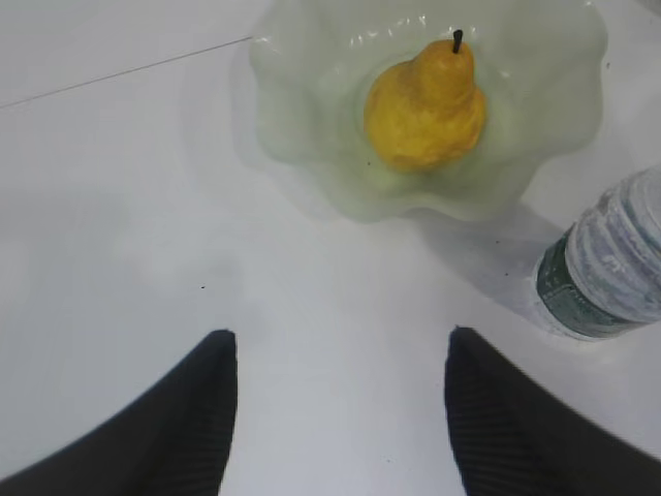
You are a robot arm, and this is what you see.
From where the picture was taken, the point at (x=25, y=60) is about 42.7 centimeters away.
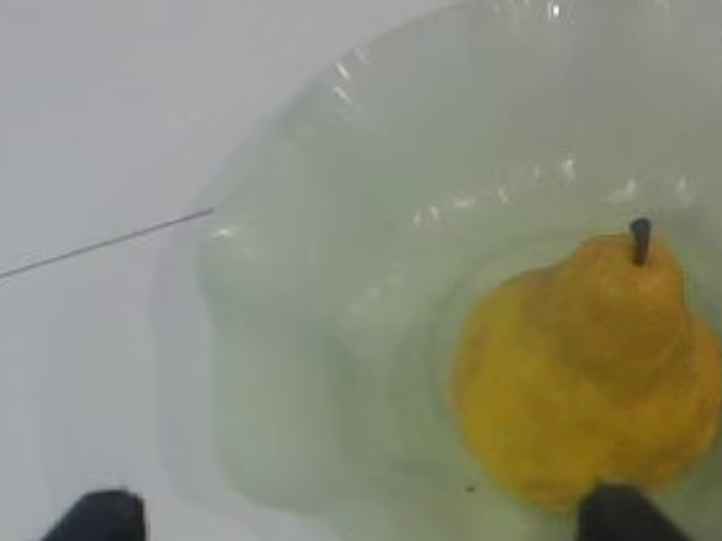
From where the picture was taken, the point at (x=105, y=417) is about 41.8 centimeters away.
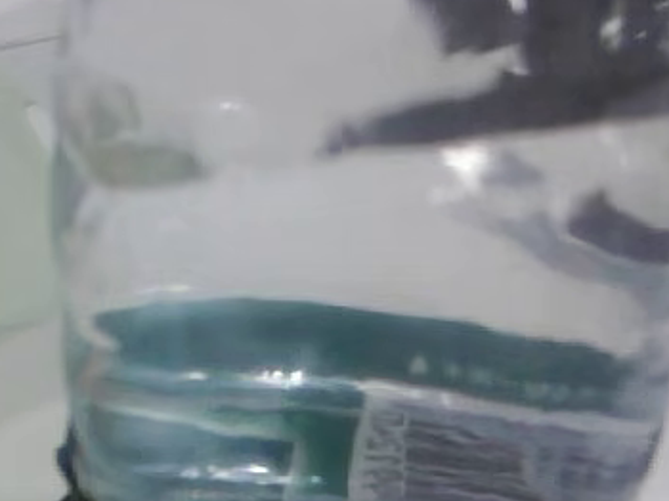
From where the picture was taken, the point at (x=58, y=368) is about 21.2 centimeters away.
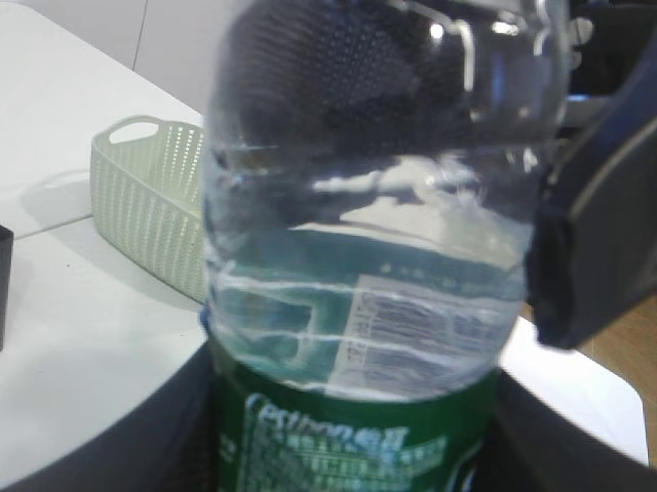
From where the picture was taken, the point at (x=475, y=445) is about 8.2 centimeters away.
